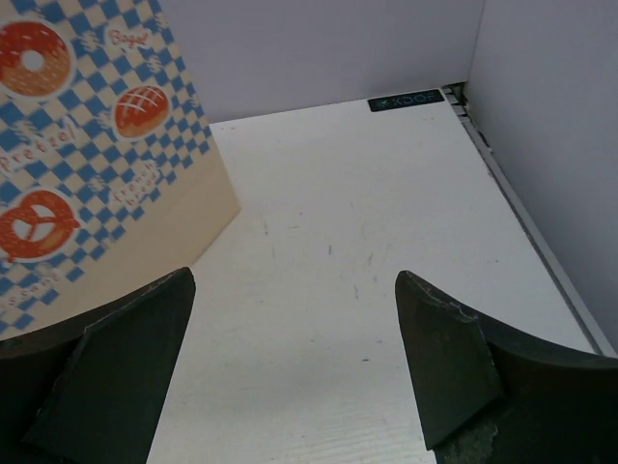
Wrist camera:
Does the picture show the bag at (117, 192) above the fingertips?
yes

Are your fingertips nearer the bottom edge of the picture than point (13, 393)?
no

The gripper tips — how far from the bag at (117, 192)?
~22.7 cm

